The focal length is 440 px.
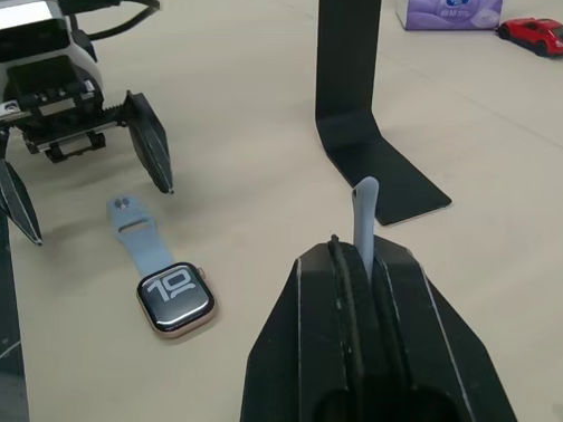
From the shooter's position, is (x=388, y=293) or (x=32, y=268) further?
(x=32, y=268)

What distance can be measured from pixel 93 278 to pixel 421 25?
1.585 feet

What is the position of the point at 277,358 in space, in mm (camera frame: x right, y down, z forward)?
(-1, 21, 64)

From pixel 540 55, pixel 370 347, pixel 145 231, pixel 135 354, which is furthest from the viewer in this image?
pixel 540 55

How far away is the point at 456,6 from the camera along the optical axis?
52.3cm

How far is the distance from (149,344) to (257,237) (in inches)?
3.52

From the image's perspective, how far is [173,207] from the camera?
0.993ft

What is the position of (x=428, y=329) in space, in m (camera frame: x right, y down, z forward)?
(0.021, 0.017, 0.063)

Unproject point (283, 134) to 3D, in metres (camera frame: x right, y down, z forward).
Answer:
(0.001, -0.063, 0.369)

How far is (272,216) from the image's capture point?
0.956 feet

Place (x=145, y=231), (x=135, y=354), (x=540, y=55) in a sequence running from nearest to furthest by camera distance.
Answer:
(x=135, y=354), (x=145, y=231), (x=540, y=55)

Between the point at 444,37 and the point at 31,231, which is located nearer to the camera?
the point at 31,231

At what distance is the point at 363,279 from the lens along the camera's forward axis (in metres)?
0.071

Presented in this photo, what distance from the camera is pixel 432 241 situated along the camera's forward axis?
0.872 feet

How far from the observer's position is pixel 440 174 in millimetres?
318

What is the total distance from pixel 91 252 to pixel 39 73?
0.108m

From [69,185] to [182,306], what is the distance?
0.153 metres

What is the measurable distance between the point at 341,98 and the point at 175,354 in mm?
221

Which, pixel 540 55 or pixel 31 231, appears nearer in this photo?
pixel 31 231

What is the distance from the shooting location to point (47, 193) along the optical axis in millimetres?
318

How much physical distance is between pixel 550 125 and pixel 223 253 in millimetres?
298

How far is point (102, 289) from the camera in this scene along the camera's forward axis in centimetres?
25.1

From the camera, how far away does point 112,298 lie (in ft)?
0.810
